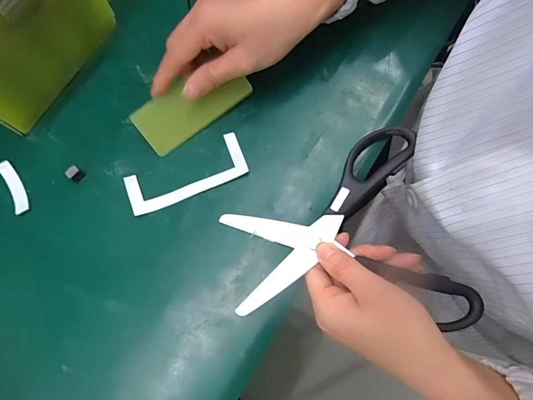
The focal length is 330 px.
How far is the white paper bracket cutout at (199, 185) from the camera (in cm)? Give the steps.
Opposite edges: (128, 199), (242, 151)
True span across the view ~ 10.1 cm
Span in pixels = sqrt((242 - 128)**2 + (199 - 151)**2) = 124 px
Distance = focal length * true span / span in pixels = 330 * 10.1 / 124 = 26.9 cm
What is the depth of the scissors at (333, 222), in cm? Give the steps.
Opposite edges: (235, 309), (484, 308)
True span across the view ~ 18.6 cm
Span in pixels = sqrt((484 - 235)**2 + (309 - 308)**2) = 249 px
Distance = focal length * true span / span in pixels = 330 * 18.6 / 249 = 24.7 cm
